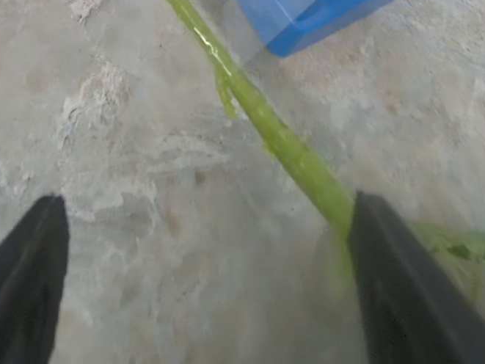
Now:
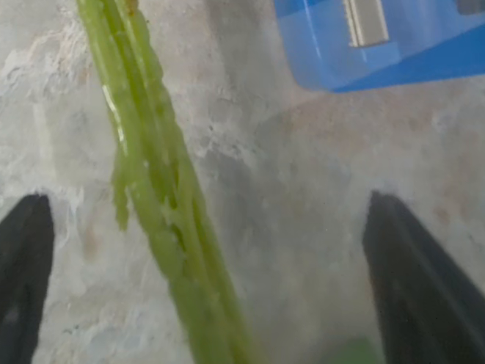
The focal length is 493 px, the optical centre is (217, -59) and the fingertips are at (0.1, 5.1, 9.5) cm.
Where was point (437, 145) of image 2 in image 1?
[370, 66]
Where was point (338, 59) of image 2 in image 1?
[298, 3]
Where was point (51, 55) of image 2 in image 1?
[98, 91]
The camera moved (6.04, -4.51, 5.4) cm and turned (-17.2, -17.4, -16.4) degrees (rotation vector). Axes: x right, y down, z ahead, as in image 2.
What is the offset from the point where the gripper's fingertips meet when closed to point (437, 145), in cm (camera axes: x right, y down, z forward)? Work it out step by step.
Same point in image 1: (370, 66)
Lens distortion: small
Corrected for the turn = (370, 66) rotated by (17.2, 17.4, 16.4) degrees = (517, -13)
Parallax in y = -13 - 145 = -158 px
Pixels from centre = -13 - (-59) = 46 px
Depth = (focal length · move down - pixels from centre · move ahead) / parallax = (493 · (-4.51) - 46 · 5.4) / (-158) = (-2223.43 - 248.4) / (-158) = -2471.83 / (-158) = 15.6 cm
Right of the camera ≈ 7.0 cm
Down from the camera ≈ 6.0 cm
From the fingertips = (right, down, depth) - fingertips = (7.0, 6.0, 15.6) - (0.1, 5.1, 9.5) = (6.9, 0.9, 6.1) cm
Between the fingers? no
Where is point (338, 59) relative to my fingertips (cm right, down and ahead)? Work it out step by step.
Same point in image 1: (298, 3)
Lens distortion: small
Corrected for the turn = (298, 3) rotated by (17.2, 17.4, 16.4) degrees = (463, -101)
Parallax in y = -101 - 59 = -160 px
Pixels from centre = -101 - (-59) = -42 px
Depth = (focal length · move down - pixels from centre · move ahead) / parallax = (493 · (-4.51) - (-42) · 5.4) / (-160) = (-2223.43 - (-226.8)) / (-160) = -1996.63 / (-160) = 12.5 cm
Right of the camera ≈ 3.1 cm
Down from the camera ≈ 2.8 cm
From the fingertips = (right, down, depth) - fingertips = (3.1, 2.8, 12.5) - (0.1, 5.1, 9.5) = (3.0, -2.3, 3.0) cm
Between the fingers? no
